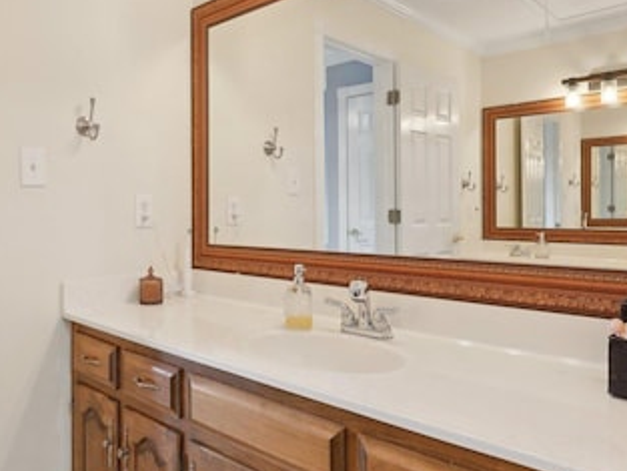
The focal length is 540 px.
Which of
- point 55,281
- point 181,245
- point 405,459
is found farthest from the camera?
point 181,245

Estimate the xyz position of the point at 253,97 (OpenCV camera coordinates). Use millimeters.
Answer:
(-240, -531, 2053)

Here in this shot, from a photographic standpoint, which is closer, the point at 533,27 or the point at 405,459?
the point at 405,459

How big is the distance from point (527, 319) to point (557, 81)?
1.95ft

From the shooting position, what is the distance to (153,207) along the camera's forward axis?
2109 mm

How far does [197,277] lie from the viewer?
2198 mm

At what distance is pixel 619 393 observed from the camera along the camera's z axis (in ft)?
3.49

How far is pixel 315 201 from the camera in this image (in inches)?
74.7

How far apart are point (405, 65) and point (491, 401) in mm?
1045

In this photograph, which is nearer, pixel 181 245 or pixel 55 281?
pixel 55 281

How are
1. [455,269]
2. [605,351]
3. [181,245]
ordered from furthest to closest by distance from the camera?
[181,245]
[455,269]
[605,351]

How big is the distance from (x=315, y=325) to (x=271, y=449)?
0.55 meters

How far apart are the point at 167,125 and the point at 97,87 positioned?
0.33 metres

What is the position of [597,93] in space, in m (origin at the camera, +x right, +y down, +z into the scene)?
(0.66, -0.34, 1.36)

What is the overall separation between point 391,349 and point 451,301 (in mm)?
227

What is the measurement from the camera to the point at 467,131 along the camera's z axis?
1.57m

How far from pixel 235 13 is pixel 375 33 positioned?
2.02ft

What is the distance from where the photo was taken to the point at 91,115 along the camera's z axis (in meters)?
1.87

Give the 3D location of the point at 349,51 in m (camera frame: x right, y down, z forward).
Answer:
(0.11, -0.61, 1.80)

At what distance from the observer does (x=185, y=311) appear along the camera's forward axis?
6.13ft

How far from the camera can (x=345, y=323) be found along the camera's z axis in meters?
1.62

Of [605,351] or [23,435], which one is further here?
[23,435]

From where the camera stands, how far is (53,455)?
182 centimetres
